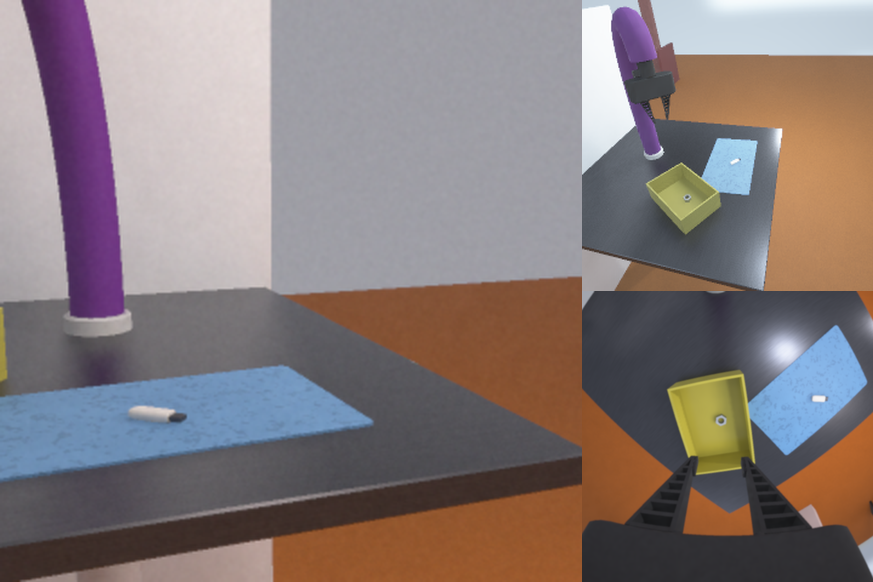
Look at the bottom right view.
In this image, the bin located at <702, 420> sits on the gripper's left.
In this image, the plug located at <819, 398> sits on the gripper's right.
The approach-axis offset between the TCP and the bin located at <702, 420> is 12.1 inches.
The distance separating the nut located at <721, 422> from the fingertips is 12.2 inches.
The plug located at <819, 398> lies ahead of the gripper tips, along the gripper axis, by 11.5 inches.
